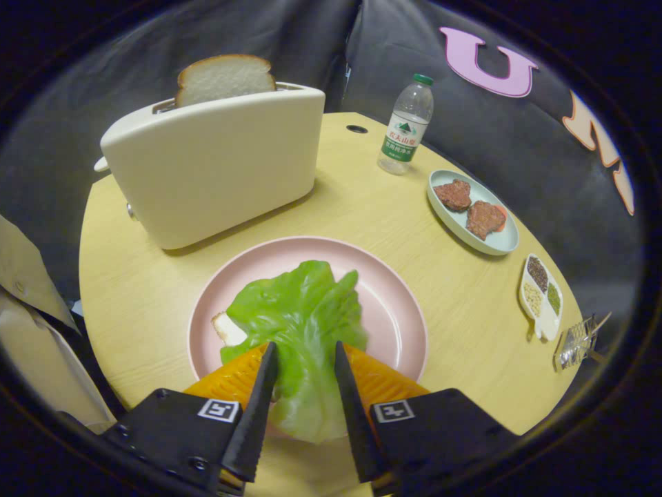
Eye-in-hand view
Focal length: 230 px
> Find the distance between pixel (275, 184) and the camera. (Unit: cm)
The camera is 23.7 centimeters from pixel (275, 184).
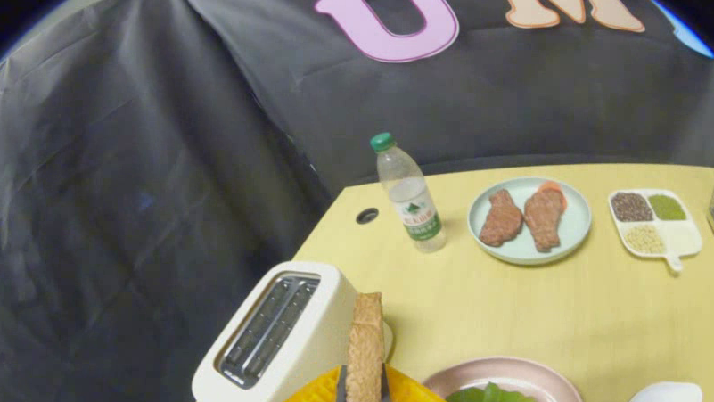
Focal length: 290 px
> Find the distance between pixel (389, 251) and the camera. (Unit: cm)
The camera is 52.1 centimeters from pixel (389, 251).
